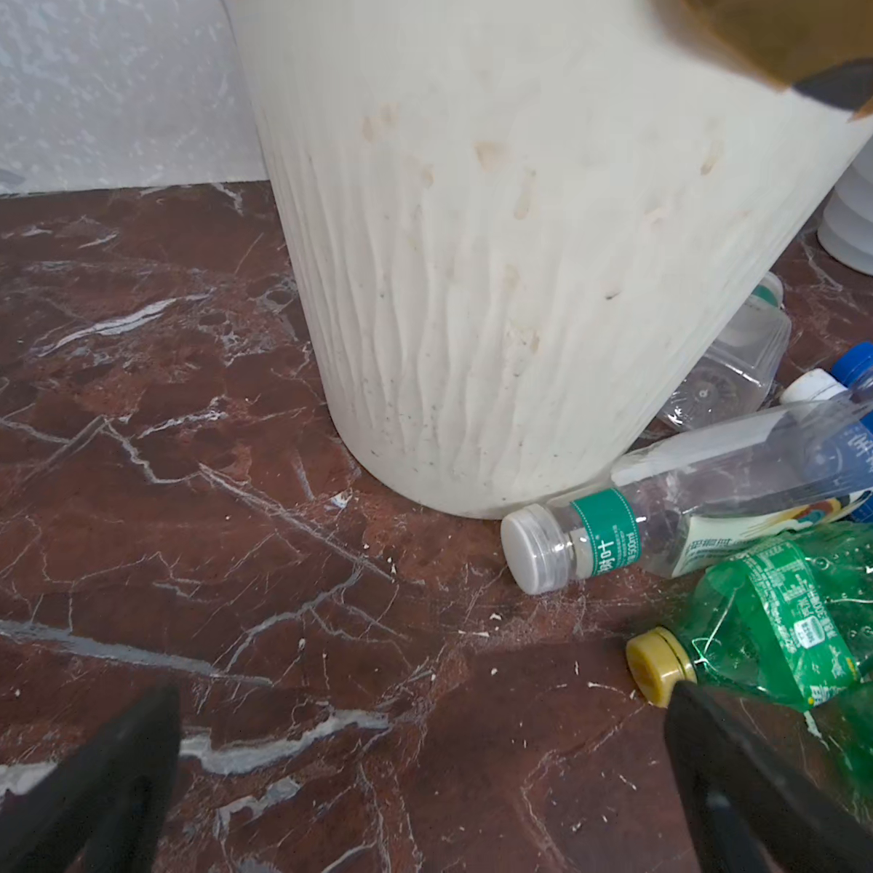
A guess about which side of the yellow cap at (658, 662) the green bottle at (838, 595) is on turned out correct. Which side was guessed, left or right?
Right.
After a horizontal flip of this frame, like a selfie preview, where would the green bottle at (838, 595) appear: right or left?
Left.
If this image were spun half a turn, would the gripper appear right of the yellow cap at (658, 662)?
Yes.
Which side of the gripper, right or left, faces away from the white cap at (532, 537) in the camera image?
Left.
